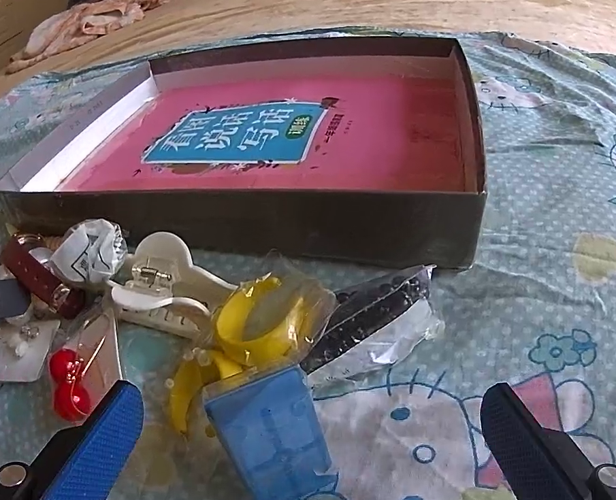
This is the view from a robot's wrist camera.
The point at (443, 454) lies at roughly twelve centimetres from the camera.
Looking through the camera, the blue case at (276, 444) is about eleven centimetres away.
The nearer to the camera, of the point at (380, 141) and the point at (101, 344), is the point at (101, 344).
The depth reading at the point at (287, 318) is fourteen centimetres.
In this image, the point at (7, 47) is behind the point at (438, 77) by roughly one hundred forty-three centimetres.
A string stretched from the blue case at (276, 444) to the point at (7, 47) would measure two hundred sixty-nine centimetres.
